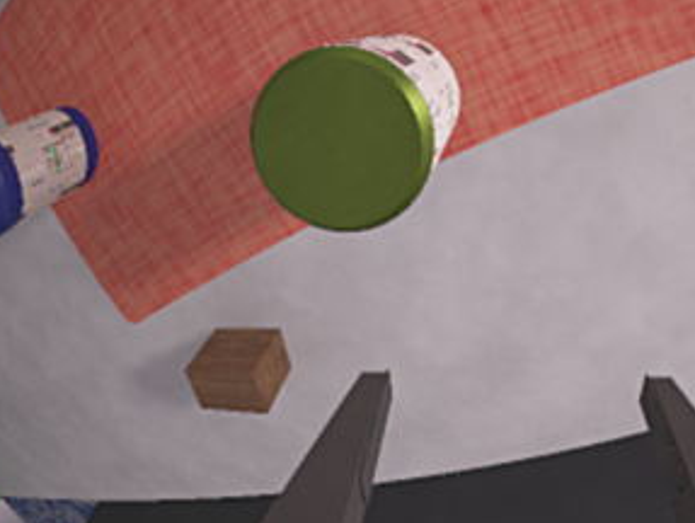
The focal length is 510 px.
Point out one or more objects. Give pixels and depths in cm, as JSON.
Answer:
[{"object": "block", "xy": [240, 369], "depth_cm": 34.3}, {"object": "bottle", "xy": [15, 175], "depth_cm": 28.1}, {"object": "can", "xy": [354, 129], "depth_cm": 18.3}]

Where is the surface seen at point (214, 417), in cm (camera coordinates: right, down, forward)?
(-12.9, 14.1, 45.5)

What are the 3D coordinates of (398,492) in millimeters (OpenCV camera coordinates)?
(62, 335, 693)

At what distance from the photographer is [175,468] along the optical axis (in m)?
0.521

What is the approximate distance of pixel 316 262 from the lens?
13.64 inches

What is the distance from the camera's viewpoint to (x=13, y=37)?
335 millimetres

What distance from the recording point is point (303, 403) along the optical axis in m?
0.413

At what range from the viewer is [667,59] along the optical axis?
0.735ft

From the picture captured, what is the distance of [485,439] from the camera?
15.01 inches

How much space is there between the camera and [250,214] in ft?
1.123

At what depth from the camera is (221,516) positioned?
82.0 centimetres
